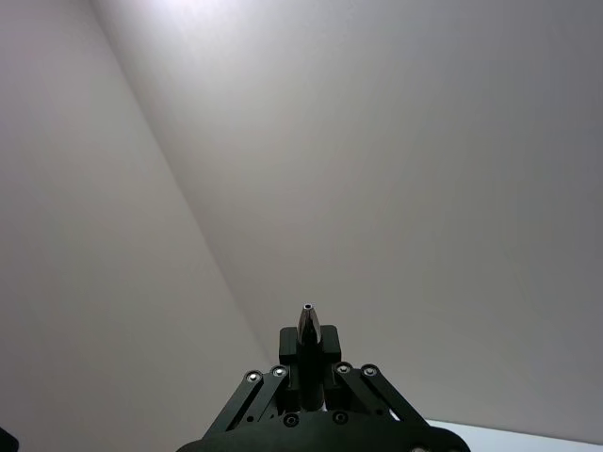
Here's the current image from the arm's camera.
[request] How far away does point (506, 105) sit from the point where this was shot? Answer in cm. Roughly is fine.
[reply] 37 cm
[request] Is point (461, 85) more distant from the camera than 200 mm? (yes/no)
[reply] yes
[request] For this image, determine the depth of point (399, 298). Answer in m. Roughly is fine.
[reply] 0.57 m
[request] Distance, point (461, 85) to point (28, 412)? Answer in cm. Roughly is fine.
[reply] 75 cm
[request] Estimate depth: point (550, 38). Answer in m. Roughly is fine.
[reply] 0.32 m
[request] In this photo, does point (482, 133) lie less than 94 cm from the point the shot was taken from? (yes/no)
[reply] yes
